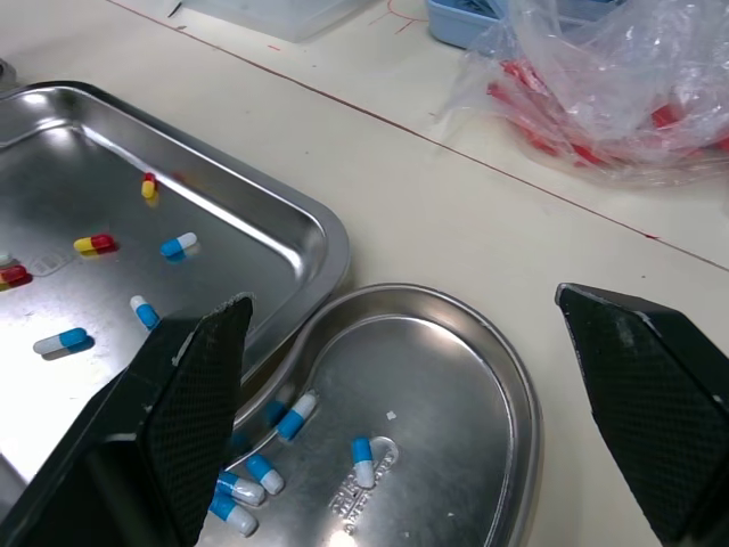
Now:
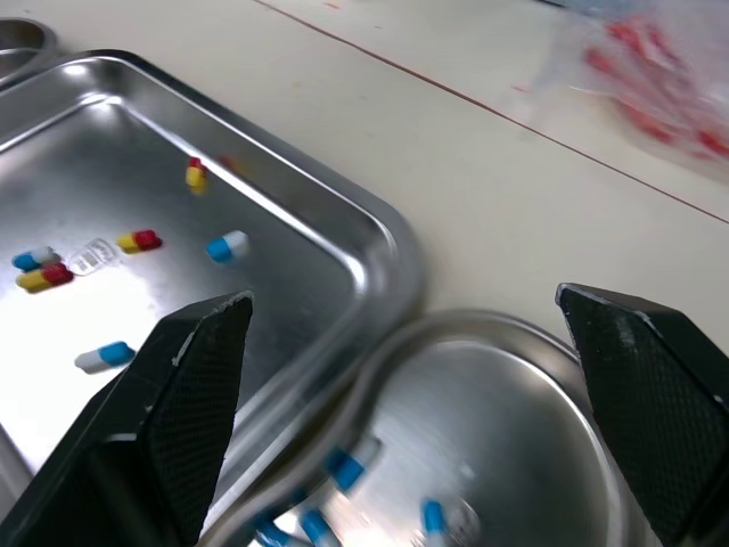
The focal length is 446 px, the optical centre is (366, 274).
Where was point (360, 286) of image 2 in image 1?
[297, 271]
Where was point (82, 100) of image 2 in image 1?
[39, 126]
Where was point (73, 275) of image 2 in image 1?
[32, 276]
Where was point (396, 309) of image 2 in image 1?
[328, 285]
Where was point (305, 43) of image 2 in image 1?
[250, 78]
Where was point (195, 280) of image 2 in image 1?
[150, 276]
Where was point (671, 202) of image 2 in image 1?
[558, 201]
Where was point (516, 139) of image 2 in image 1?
[433, 155]
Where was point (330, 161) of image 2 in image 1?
[272, 174]
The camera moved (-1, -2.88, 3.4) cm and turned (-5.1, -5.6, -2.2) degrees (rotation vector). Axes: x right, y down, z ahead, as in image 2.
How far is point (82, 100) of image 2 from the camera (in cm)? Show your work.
Same point in image 1: (39, 126)
Lens distortion: small
With the camera's turn undone = (39, 126) rotated by (5.1, 5.6, 2.2) degrees = (98, 80)
Shift in y = 80 - 100 = -20 px
Pixels from centre = 80 - 274 = -194 px
Depth = (focal length * move down - pixels from centre * move ahead) / shift = (446 * (-2.88) - (-194) * 3.4) / (-20) = (-1284.48 - (-659.6)) / (-20) = -624.88 / (-20) = 31.2 cm
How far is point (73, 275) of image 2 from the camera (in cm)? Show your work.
Same point in image 1: (32, 276)
Lens distortion: small
With the camera's turn undone = (32, 276) rotated by (5.1, 5.6, 2.2) degrees = (95, 226)
Shift in y = 226 - 275 = -49 px
Pixels from centre = 226 - 274 = -48 px
Depth = (focal length * move down - pixels from centre * move ahead) / shift = (446 * (-2.88) - (-48) * 3.4) / (-49) = (-1284.48 - (-163.2)) / (-49) = -1121.28 / (-49) = 22.9 cm
